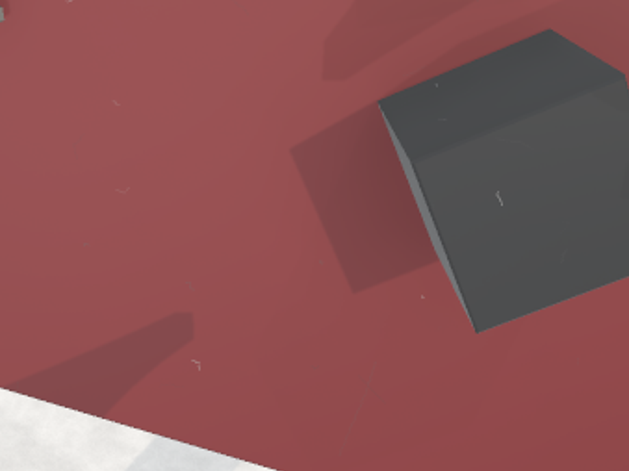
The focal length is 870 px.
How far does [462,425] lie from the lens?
265 mm

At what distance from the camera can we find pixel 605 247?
0.191 m

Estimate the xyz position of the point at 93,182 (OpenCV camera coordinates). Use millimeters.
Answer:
(-57, -14, 222)

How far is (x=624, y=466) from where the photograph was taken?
277mm

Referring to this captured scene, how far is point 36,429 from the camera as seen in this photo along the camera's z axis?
3.435 ft

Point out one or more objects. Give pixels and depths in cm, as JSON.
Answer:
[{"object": "cube", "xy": [529, 177], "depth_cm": 18.2}]

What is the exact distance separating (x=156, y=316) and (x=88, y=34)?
8.0 cm

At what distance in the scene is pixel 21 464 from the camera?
1.067 metres

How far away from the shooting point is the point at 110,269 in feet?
0.764

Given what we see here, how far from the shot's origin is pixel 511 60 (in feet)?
0.678

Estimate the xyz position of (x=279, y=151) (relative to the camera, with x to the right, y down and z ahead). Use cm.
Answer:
(-0.9, -2.2, 22.3)

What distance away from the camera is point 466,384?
0.850 ft
